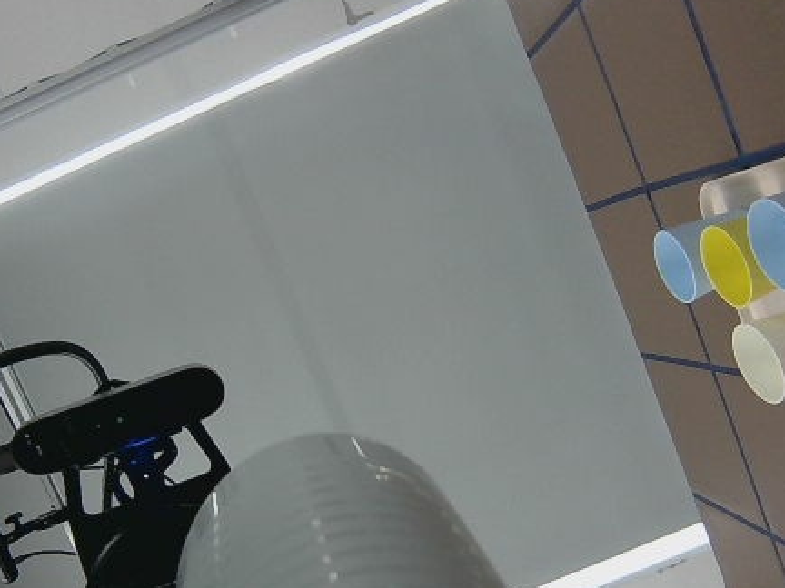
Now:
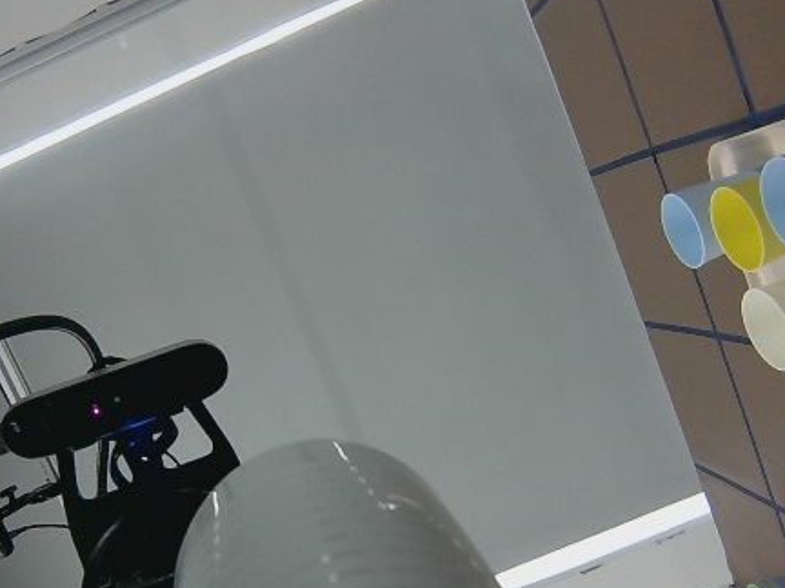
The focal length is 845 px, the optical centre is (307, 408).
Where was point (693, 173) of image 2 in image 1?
[685, 211]
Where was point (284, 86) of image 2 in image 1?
[288, 121]
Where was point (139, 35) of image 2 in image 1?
[147, 74]
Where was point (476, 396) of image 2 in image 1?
[478, 425]
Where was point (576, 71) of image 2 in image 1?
[572, 111]
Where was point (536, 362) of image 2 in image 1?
[537, 391]
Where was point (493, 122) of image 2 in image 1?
[493, 156]
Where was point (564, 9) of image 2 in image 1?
[559, 52]
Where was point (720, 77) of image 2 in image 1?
[709, 119]
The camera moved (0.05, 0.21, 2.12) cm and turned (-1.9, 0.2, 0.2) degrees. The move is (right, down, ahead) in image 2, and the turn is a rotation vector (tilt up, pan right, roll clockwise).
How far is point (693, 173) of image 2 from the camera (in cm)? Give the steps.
In image 1: (685, 211)
Lens distortion: small
Without the rotation = (685, 211) rotated by (1.9, -0.2, -0.2) degrees = (684, 180)
Disparity in x = 684 - 693 = -9 px, too small to triangulate
Depth ≈ 91.7 cm
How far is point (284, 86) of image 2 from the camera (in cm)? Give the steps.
In image 1: (288, 121)
Lens distortion: small
Without the rotation = (288, 121) rotated by (1.9, -0.2, -0.2) degrees = (284, 89)
Disparity in y = 89 - 86 = 3 px, too small to triangulate
Depth ≈ 221.0 cm
